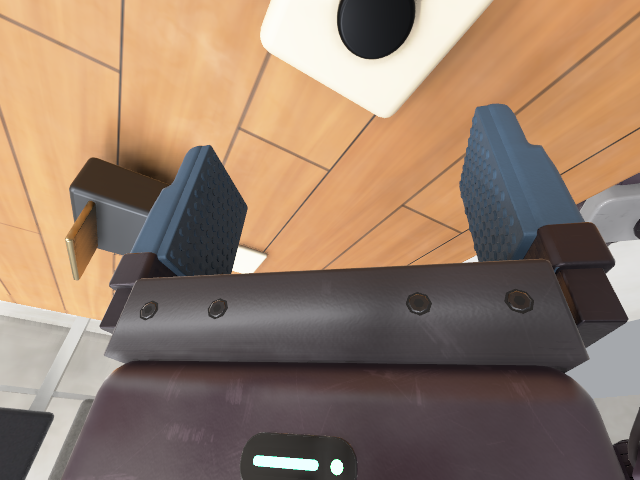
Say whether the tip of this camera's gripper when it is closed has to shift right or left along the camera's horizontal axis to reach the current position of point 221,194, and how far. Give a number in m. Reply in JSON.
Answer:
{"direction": "left", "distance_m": 0.048}

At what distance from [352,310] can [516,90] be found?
0.370 meters

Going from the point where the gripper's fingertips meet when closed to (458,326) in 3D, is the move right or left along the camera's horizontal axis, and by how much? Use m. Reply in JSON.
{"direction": "right", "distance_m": 0.017}

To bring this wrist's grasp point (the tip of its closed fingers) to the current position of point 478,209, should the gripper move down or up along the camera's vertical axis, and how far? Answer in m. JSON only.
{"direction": "down", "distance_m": 0.020}

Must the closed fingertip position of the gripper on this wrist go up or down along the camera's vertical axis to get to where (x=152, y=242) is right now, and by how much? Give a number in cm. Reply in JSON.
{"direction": "down", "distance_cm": 3.1}

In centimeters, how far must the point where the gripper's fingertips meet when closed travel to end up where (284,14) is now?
15.8

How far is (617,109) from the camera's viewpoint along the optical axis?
337mm

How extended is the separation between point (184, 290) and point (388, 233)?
49.4 centimetres

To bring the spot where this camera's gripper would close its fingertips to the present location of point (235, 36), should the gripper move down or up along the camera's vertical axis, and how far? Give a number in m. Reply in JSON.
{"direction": "up", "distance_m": 0.164}

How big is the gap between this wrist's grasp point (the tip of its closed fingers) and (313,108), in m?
0.260

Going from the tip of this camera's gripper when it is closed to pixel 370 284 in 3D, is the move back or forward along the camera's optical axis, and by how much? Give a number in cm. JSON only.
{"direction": "back", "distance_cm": 6.1}

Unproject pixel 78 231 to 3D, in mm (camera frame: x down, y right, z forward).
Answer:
(-10, -272, 356)

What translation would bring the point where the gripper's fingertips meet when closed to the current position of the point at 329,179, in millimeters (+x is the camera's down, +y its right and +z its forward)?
(-56, 5, 320)

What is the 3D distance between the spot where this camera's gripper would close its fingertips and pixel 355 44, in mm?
144

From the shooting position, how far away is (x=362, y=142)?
1.286ft

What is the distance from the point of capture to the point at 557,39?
0.287m

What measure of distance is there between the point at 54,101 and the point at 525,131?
551 millimetres

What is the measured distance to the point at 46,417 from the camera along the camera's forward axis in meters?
2.390

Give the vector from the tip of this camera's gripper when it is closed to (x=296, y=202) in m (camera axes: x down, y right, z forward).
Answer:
(-0.029, -0.045, 0.365)

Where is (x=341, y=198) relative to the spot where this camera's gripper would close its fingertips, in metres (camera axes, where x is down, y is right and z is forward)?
(-0.033, 0.025, 0.351)
